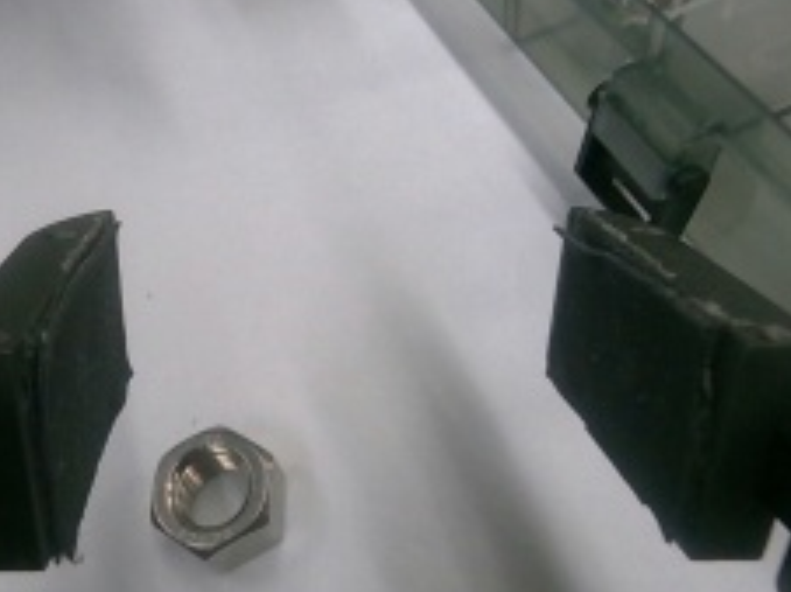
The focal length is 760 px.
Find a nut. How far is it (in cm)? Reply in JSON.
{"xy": [218, 485], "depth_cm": 13.9}
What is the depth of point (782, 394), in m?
0.071
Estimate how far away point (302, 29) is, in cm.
20.7
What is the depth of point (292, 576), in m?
0.130
